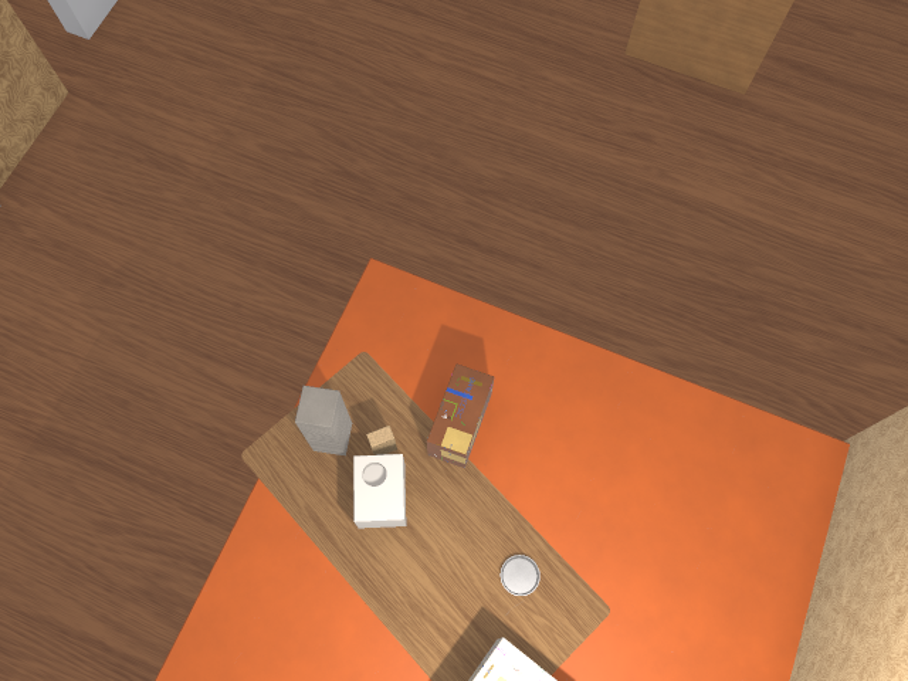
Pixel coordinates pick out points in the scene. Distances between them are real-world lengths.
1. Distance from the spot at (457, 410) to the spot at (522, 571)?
Approximately 0.22 metres
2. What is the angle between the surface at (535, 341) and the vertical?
Approximately 90 deg
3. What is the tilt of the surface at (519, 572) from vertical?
Approximately 90 deg
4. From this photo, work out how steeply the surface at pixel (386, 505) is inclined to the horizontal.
Approximately 0 deg
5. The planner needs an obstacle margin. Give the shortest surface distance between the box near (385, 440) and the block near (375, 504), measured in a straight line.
Approximately 0.01 metres
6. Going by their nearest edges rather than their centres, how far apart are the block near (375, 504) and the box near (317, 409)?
Approximately 0.02 metres
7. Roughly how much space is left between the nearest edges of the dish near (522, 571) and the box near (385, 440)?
Approximately 0.20 metres
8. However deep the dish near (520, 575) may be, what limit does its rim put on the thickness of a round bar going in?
Approximately 0.05 metres
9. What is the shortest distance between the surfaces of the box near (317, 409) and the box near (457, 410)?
Approximately 0.11 metres
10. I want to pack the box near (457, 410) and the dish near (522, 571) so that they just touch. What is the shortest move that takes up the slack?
Approximately 0.13 metres
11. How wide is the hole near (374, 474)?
Approximately 0.03 metres
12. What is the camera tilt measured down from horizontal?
Approximately 69 deg
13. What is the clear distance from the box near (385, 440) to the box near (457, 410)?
Approximately 0.04 metres
